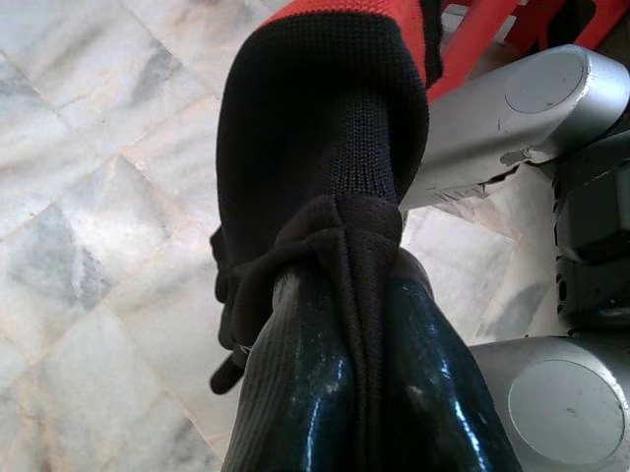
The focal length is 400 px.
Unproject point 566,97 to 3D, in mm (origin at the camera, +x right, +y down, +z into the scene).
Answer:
(166, -93, 267)

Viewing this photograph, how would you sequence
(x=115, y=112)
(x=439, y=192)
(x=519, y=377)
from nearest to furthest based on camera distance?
1. (x=519, y=377)
2. (x=439, y=192)
3. (x=115, y=112)

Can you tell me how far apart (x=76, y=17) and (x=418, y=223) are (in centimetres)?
102.9

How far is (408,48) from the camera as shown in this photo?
98 mm

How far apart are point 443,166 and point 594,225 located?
132 millimetres

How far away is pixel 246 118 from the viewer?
11.9 centimetres

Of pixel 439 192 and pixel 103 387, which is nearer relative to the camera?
pixel 439 192

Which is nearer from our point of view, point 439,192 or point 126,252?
point 439,192

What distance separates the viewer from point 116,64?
3.287ft

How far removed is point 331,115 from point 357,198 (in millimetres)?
29

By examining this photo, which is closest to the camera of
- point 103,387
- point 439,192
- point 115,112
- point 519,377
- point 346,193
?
point 346,193

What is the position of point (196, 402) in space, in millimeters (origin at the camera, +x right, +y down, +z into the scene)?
(-242, 327, 777)

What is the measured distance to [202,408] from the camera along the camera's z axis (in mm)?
775

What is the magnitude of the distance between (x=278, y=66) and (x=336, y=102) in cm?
1.7

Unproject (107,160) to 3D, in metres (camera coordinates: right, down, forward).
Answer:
(-0.493, -0.175, 0.920)

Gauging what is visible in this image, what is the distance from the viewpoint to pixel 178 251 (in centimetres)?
87.2

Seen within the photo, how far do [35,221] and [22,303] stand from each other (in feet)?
0.580

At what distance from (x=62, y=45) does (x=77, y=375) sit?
807 mm

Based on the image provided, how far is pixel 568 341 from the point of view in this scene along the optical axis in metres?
0.237

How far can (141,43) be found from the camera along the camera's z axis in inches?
40.50

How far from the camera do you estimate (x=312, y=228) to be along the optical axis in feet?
0.265

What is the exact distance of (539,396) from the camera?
220 millimetres
